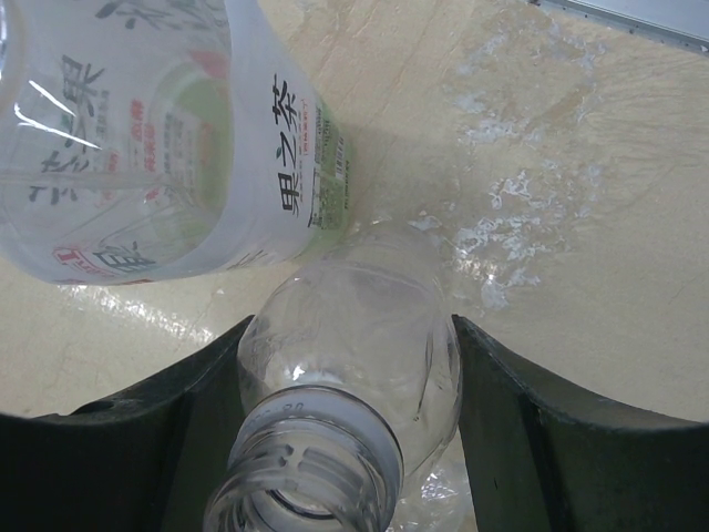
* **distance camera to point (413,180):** 10 inches
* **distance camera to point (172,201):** 4 inches
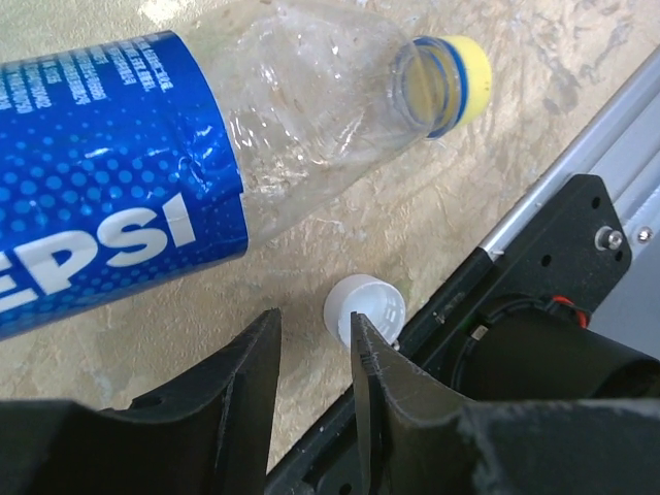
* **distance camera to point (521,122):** 7 inches
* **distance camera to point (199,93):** 3 inches
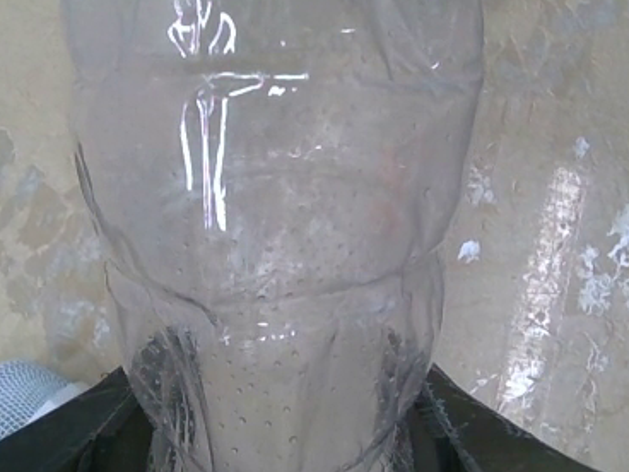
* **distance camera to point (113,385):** 4 inches
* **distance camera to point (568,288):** 11 inches
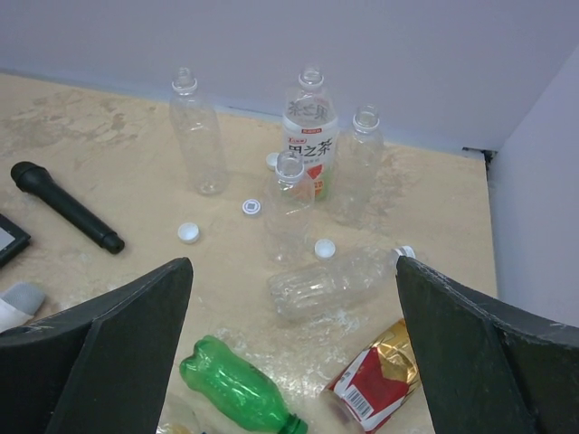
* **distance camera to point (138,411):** 4 inches
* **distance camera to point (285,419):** 16 inches
